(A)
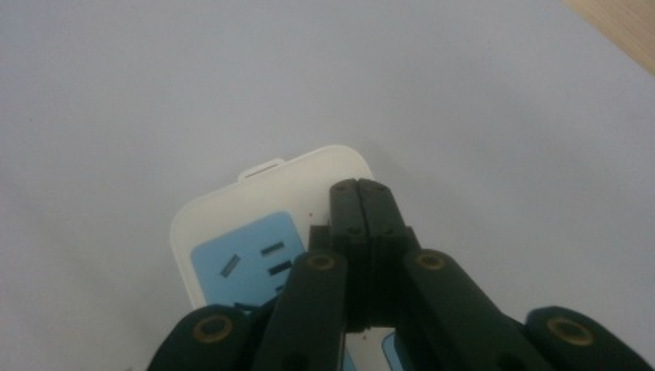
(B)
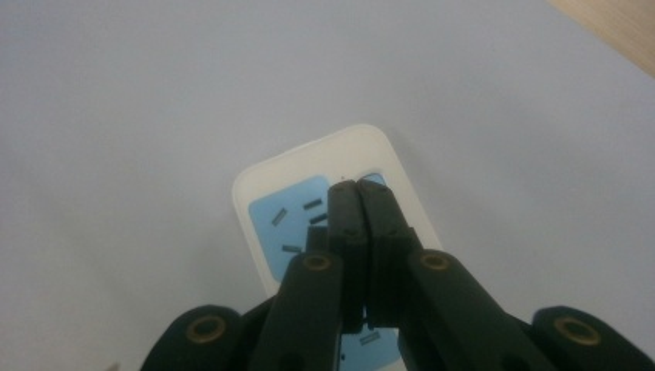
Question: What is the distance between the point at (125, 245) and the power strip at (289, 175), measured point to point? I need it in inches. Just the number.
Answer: 3.6

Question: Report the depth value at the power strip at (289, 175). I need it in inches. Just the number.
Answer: 5.6

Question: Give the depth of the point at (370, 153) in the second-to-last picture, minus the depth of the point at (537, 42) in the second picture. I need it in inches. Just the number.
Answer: -1.6

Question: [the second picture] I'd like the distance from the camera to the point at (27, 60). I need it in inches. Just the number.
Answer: 7.4

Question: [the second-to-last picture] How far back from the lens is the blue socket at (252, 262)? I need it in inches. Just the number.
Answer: 4.3

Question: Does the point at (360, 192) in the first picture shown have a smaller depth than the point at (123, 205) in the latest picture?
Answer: yes

